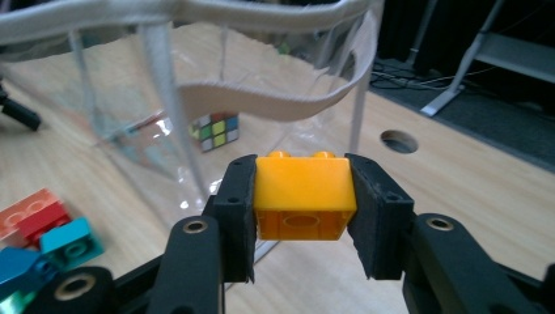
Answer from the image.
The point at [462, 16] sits 65.9 inches from the camera.
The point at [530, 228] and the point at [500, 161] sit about 4.1 inches from each other.
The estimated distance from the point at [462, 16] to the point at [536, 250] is 74.1 inches.
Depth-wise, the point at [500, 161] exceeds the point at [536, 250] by 3.6 inches.
